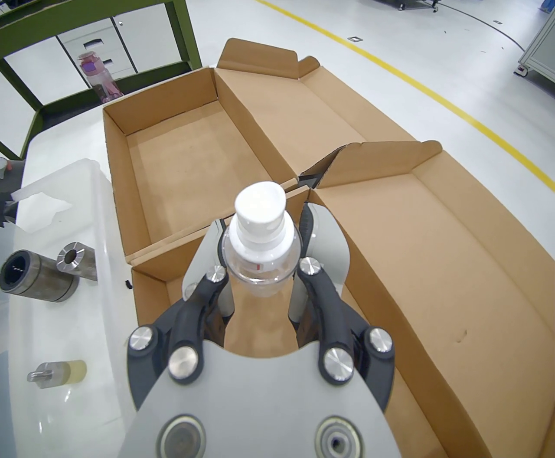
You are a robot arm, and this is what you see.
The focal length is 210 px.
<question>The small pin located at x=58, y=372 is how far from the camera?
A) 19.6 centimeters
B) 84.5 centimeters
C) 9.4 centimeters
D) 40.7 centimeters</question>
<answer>A) 19.6 centimeters</answer>
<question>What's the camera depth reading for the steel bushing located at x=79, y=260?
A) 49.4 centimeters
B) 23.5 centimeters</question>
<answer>B) 23.5 centimeters</answer>
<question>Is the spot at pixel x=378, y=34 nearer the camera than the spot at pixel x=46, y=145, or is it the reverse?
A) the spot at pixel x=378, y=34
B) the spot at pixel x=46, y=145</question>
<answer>B) the spot at pixel x=46, y=145</answer>
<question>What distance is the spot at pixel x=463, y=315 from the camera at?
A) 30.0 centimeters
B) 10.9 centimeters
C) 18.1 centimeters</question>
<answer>C) 18.1 centimeters</answer>
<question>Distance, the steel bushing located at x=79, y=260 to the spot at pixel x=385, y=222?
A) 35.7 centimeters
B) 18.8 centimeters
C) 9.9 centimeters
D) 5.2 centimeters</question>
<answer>A) 35.7 centimeters</answer>
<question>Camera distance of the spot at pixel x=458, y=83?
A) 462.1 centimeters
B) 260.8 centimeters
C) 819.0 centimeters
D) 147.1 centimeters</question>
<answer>D) 147.1 centimeters</answer>
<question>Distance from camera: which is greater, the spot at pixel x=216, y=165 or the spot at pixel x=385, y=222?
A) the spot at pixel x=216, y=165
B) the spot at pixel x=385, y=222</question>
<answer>A) the spot at pixel x=216, y=165</answer>
